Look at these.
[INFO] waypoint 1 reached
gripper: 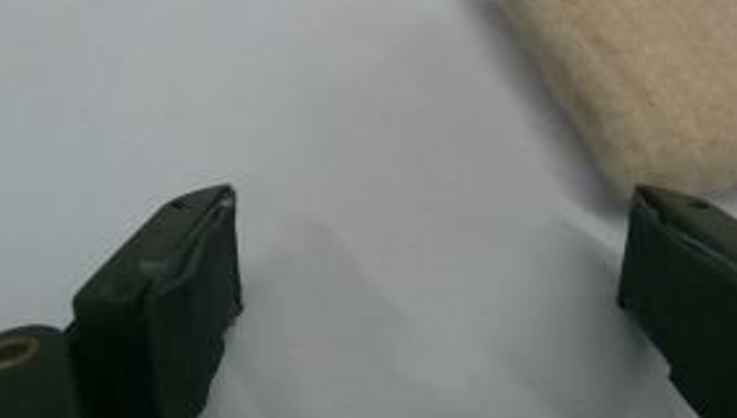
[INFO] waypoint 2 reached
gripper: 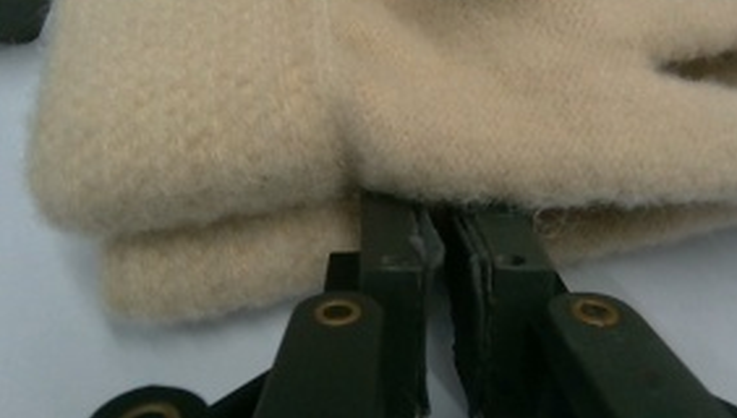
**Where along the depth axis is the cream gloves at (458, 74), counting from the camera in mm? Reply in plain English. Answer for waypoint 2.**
The depth is 84 mm.

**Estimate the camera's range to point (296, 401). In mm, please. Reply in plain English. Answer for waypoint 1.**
Estimated at 100 mm.

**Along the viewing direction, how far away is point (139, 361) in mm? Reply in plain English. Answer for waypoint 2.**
I'd estimate 112 mm.

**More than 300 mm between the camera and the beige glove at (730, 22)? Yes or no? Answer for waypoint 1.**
No.

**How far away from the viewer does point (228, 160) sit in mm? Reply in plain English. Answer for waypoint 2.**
I'd say 82 mm.

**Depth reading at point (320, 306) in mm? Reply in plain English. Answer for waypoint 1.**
Close to 107 mm.

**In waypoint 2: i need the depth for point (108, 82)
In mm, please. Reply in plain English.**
It's roughly 84 mm from the lens.

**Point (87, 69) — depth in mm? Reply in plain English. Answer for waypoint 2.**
About 86 mm from the camera.

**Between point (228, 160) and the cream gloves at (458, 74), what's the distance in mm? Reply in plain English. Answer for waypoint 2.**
Looks like 36 mm.

